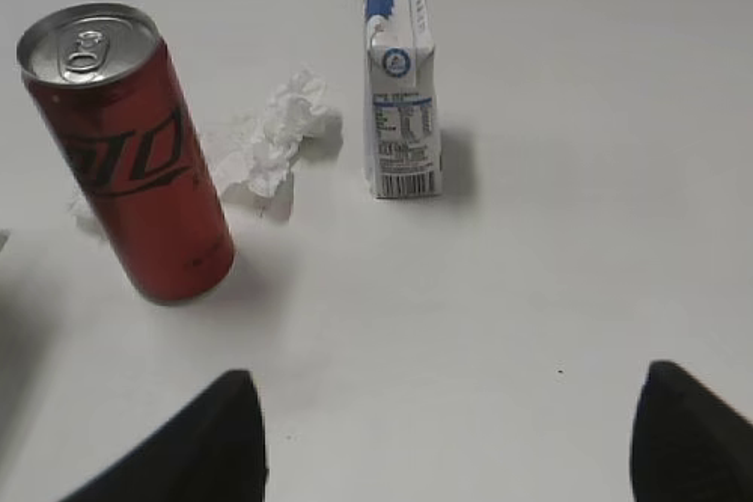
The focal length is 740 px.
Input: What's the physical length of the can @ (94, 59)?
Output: 143 millimetres
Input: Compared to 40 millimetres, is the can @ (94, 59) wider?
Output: Yes
